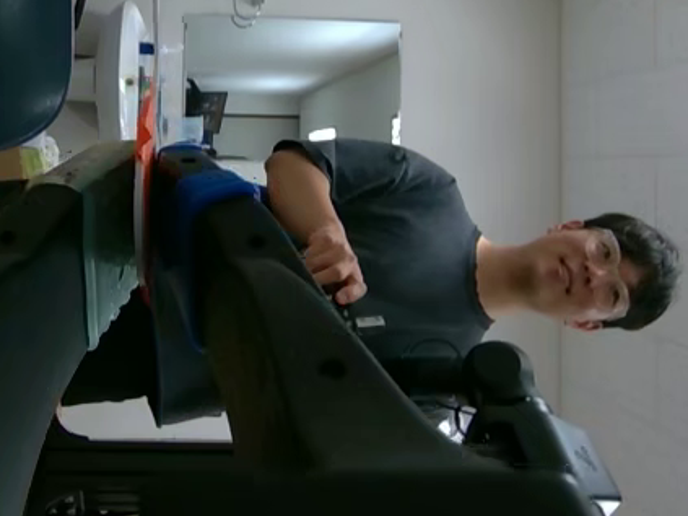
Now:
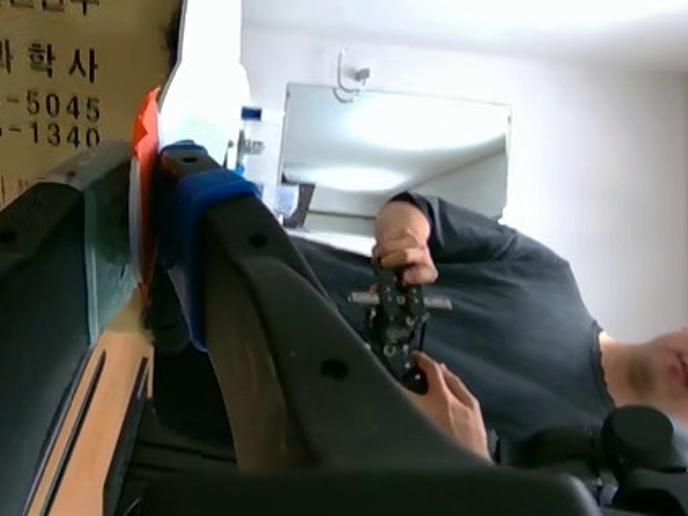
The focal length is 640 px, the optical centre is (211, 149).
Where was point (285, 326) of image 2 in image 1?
on the gripper
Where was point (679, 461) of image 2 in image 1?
[522, 391]
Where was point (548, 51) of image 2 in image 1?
out of view
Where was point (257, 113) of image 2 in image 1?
[155, 47]
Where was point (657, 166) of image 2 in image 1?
[534, 68]
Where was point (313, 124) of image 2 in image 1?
[212, 51]
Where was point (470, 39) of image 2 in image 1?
out of view
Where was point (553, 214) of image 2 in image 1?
[443, 121]
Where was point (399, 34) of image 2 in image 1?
out of view
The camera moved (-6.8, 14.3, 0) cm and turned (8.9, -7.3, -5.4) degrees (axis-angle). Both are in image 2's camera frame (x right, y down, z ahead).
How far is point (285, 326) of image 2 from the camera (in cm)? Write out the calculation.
Match in image 1: it moves with the camera, so can't triangulate
Estimated depth ≈ 6.9 cm
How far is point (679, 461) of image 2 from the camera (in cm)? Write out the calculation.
Match in image 1: (522, 391)
Lens distortion: too large to triangulate
Estimated depth ≈ 79.4 cm
